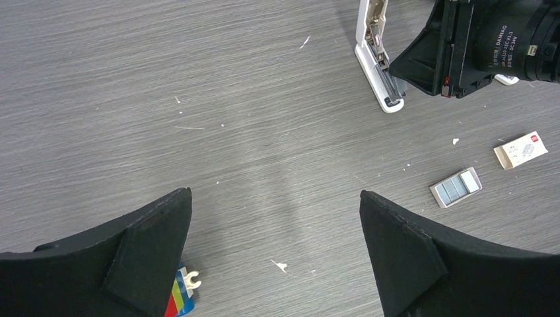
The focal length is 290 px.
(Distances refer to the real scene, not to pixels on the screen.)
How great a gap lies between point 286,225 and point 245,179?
76mm

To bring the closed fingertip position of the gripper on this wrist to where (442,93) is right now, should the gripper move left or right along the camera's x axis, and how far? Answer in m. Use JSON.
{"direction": "right", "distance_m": 0.153}

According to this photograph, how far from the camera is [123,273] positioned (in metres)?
0.084

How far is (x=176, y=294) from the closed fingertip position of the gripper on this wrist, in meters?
0.203

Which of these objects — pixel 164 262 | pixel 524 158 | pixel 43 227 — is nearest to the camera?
pixel 164 262

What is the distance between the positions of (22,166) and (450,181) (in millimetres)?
531

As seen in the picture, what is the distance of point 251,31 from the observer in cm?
38.4

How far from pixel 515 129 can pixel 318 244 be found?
1.020 ft

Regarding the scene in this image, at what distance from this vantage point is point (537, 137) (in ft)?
1.204

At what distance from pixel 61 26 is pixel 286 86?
0.307m

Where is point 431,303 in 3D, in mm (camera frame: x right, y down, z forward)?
(43, 41, 80)

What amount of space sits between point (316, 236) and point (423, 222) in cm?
26.2

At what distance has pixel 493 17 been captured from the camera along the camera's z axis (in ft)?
0.708

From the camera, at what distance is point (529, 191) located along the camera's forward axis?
37.2 centimetres

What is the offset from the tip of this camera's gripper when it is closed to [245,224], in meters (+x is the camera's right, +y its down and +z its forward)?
(-0.040, 0.060, 0.197)

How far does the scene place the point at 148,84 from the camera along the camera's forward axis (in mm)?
366

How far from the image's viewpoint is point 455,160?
373 millimetres

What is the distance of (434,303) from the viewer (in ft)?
0.257

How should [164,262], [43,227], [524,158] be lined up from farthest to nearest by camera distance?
[524,158] > [43,227] > [164,262]

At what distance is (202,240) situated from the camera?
1.120 ft

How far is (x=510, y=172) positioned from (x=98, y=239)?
0.464m

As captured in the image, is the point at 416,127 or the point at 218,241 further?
the point at 416,127

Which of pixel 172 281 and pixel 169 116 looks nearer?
pixel 172 281

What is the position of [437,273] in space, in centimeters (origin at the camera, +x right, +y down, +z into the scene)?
(4.3, 3.1, 7.7)

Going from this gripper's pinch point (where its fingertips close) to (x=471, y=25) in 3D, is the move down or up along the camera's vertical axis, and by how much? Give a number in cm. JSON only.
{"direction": "up", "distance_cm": 12.3}

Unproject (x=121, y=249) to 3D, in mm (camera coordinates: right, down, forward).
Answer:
(-46, 26, 83)
